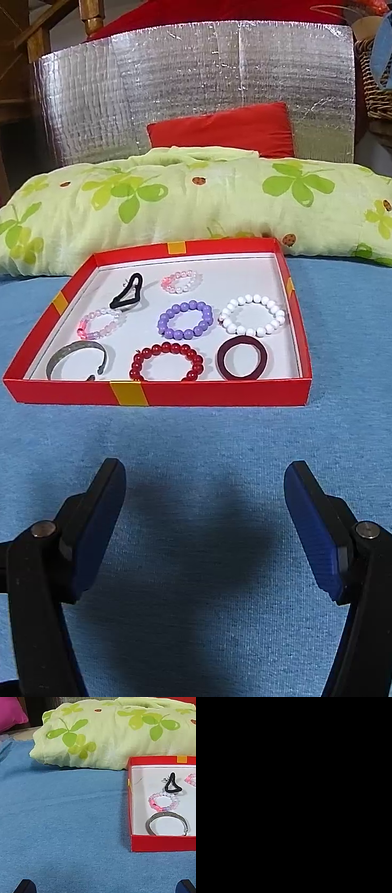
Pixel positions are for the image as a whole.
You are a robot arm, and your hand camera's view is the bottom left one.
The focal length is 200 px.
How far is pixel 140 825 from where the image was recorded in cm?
30.6

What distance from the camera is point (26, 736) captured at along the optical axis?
72.3cm

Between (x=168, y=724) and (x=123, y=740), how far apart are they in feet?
0.379

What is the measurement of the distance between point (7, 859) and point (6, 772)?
352 millimetres

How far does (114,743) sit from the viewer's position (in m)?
0.456

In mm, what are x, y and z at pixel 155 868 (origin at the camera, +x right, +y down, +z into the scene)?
(73, 92, 237)

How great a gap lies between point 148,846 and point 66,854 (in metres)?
0.117

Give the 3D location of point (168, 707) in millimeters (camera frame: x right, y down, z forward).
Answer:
(273, -359, 712)

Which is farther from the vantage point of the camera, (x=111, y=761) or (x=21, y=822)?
(x=111, y=761)

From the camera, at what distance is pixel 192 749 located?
43.5 centimetres

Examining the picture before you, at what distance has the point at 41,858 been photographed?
0.276 m

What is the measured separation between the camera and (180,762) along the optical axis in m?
0.455

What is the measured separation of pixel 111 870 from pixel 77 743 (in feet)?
1.041

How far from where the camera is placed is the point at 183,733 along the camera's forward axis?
0.425 m

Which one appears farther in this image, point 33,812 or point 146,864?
point 33,812

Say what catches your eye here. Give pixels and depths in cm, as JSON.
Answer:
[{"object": "green floral pillow", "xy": [157, 734], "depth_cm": 44.0}]

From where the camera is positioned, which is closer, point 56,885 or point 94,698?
point 56,885

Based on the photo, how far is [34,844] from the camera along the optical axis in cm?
30.4
